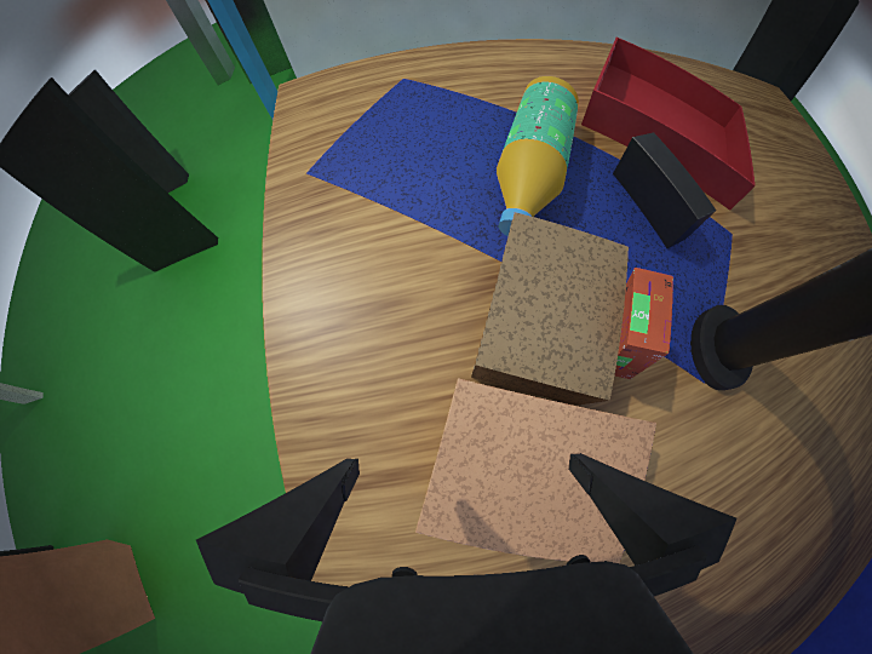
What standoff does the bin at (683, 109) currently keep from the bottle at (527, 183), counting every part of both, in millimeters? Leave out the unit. 16
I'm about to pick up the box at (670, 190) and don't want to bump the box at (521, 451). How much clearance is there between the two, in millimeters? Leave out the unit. 205
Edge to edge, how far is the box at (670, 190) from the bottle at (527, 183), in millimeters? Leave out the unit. 60
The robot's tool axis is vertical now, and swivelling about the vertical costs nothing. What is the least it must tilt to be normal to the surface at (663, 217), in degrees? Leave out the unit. 90
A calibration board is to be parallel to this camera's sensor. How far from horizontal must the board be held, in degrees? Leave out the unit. 16
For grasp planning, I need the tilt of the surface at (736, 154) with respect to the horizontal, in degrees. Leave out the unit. 90
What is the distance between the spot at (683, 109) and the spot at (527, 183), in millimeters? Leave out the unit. 414
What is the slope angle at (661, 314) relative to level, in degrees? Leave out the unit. 13
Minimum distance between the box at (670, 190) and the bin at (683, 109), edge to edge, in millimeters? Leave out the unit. 37
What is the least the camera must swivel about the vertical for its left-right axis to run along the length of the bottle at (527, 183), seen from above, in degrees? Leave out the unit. 70
